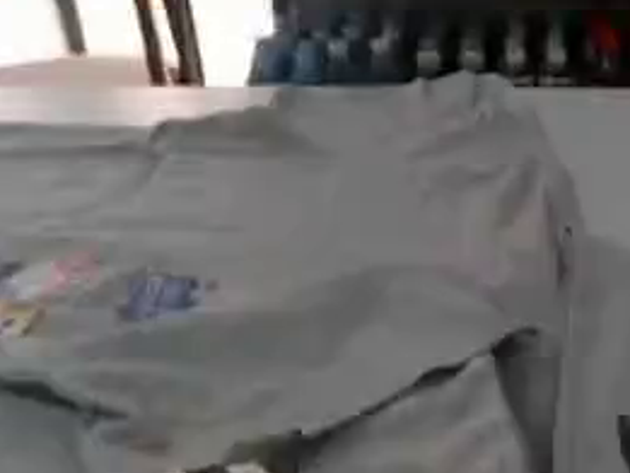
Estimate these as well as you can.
How far apart are the spot at (x=544, y=343) and the spot at (x=329, y=42) in real space, point to point, in mm?
Answer:
Approx. 1128 mm
Can you estimate how far the spot at (x=112, y=100) is from the spot at (x=324, y=30), in mm?
Answer:
Approx. 930 mm
So how far is the spot at (x=327, y=228) from the spot at (x=450, y=223), in mm?
Answer:
Approx. 65 mm
Is the spot at (x=450, y=223) less than 1000 mm from the camera? Yes or no?
Answer:
Yes
Which has the lower depth value, the spot at (x=544, y=343) or the spot at (x=329, y=42)?
Answer:
The spot at (x=544, y=343)
Would you say the spot at (x=327, y=228) is behind the spot at (x=112, y=100), depth-wise, from the camera's view? Yes or no?
Answer:
No
